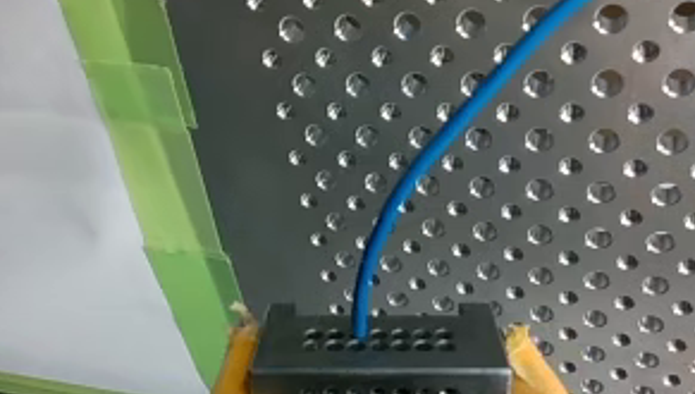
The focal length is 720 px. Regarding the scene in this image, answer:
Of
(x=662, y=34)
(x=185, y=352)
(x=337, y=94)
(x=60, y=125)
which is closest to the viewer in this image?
(x=662, y=34)

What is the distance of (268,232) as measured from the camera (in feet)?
1.006

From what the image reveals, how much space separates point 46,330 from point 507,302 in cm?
27.7

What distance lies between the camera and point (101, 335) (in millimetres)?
403

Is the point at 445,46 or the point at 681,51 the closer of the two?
the point at 681,51

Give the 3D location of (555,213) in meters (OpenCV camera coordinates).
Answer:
(0.074, 0.006, 0.254)

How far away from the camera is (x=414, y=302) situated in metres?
0.303

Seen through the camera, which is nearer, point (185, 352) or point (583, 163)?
point (583, 163)

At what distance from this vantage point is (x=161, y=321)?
0.374m

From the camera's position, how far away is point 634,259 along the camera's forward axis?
259mm

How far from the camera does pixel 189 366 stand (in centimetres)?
39.2

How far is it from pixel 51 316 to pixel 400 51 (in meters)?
0.277

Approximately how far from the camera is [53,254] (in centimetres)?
37.1

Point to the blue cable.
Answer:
(454, 125)

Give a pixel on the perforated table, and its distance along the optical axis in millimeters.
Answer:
[634,242], 250 millimeters

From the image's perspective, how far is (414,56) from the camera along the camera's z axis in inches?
9.29

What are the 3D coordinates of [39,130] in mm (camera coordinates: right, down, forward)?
(-134, -29, 320)

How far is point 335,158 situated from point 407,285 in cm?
6.5

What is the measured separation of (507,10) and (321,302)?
15.7 cm
